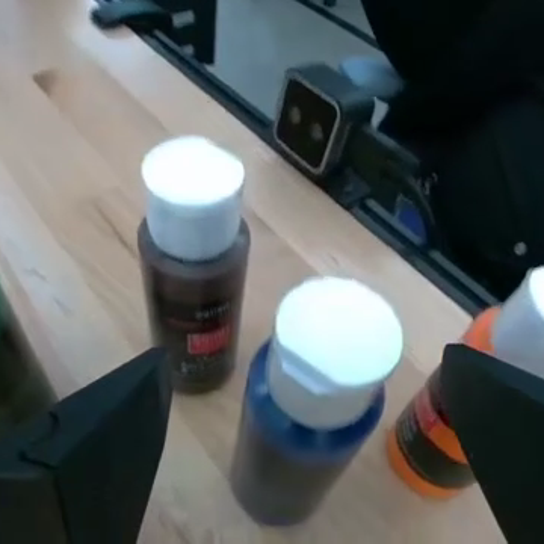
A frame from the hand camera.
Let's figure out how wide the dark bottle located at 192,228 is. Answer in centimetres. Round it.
approx. 3 centimetres
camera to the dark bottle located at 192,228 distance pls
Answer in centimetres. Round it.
approx. 13 centimetres
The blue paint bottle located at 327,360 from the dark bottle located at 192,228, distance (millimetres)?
approx. 52 millimetres
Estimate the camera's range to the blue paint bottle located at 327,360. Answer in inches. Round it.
approx. 4 inches
